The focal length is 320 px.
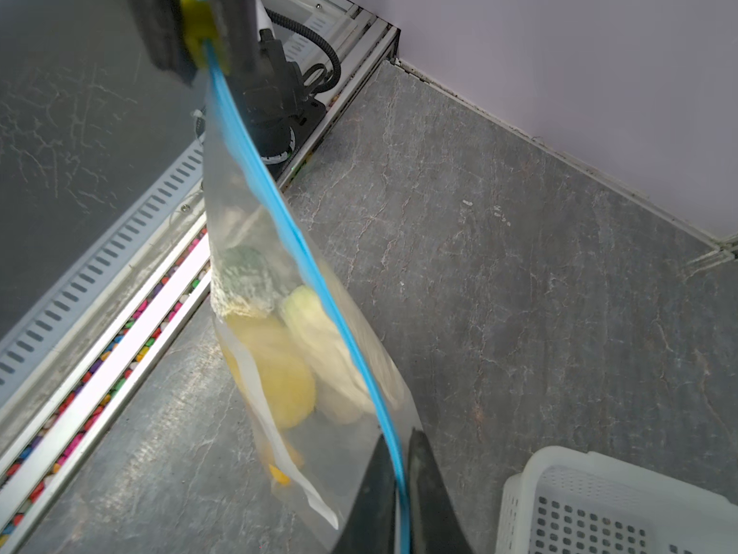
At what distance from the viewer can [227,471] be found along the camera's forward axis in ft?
1.126

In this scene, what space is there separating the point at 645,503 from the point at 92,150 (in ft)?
2.398

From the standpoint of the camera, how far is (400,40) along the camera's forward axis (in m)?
0.567

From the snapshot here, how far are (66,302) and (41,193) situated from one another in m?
0.132

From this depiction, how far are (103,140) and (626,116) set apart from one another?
74.5 cm

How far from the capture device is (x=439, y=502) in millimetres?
67

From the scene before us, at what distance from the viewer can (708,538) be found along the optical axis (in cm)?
30.5

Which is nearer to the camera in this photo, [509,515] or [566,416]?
[509,515]

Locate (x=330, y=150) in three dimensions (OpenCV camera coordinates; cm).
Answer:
(-5.3, -17.3, 47.1)

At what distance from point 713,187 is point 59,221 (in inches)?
36.52

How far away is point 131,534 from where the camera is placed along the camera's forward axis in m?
0.323

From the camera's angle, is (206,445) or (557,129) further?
(557,129)

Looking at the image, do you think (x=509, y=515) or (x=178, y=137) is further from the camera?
(x=178, y=137)

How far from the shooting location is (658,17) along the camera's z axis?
362 mm

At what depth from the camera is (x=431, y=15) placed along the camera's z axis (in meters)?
0.507

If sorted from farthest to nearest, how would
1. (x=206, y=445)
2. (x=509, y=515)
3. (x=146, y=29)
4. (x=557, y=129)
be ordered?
(x=557, y=129), (x=206, y=445), (x=509, y=515), (x=146, y=29)

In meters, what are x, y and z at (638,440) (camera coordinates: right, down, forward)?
(0.346, 0.197, 0.387)

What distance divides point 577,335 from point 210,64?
490 mm

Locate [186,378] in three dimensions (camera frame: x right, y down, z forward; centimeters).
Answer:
(-19.1, 10.0, 36.6)

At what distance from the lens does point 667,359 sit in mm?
424

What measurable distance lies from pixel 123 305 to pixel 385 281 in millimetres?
295

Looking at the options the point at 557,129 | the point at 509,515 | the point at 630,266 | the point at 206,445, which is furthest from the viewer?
the point at 557,129

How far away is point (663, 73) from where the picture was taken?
40.0 centimetres
